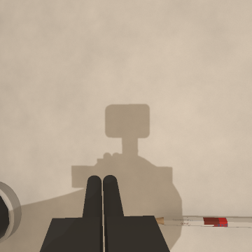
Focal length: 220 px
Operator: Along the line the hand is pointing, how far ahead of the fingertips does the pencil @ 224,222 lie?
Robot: It's 85 mm.
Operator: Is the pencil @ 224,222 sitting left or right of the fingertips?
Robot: Confirmed: right.
